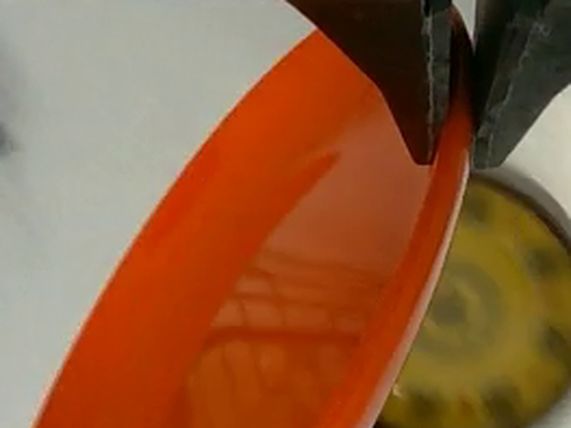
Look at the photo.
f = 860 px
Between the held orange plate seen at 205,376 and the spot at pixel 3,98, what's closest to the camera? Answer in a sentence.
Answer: The held orange plate seen at 205,376 is nearer the lens.
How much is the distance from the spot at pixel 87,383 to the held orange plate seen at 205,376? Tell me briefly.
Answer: approx 3.3 centimetres
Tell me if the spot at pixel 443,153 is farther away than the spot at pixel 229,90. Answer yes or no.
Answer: No.
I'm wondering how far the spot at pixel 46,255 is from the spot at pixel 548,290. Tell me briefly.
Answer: Approximately 28.3 centimetres.
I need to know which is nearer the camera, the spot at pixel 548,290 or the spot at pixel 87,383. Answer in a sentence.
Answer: The nearer one is the spot at pixel 87,383.
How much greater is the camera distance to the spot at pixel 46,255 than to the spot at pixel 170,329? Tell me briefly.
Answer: Close to 29.8 centimetres.
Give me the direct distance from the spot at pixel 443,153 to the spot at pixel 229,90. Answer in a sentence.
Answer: They're about 32.4 centimetres apart.
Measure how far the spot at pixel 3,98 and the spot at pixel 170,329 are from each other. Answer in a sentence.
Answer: That's roughly 32.3 centimetres.
